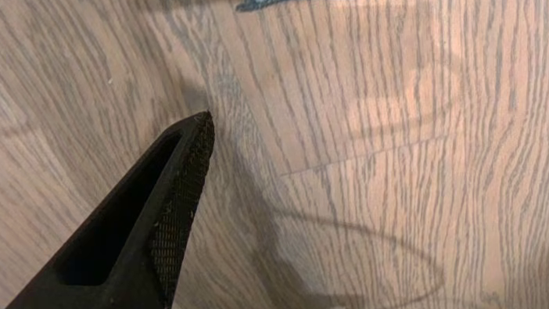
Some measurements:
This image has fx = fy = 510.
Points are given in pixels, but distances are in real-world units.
| measured distance pixel (307,271) to pixel (489,261) | 16 centimeters. |
| measured distance pixel (444,195) to pixel (522,81) | 10 centimeters. |
| measured distance pixel (277,306) to pixel (366,216) | 13 centimeters. |
| distance from camera to pixel (33,247) | 36 centimeters. |
| pixel (307,271) distance from lens | 41 centimeters. |
| measured depth of pixel (277,306) | 44 centimeters. |
| pixel (522,81) vs pixel (489,261) nearer camera | Pixel (522,81). |
| pixel (366,216) depth value | 37 centimeters. |
